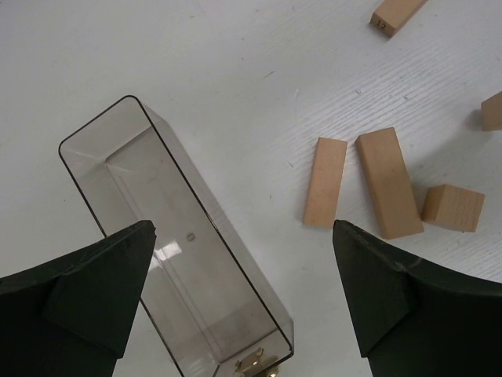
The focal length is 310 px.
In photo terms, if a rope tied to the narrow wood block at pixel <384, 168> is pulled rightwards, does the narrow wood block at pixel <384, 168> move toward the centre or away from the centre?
away from the centre

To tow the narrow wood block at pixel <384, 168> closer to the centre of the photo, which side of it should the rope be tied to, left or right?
left

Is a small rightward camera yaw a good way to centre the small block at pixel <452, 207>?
yes

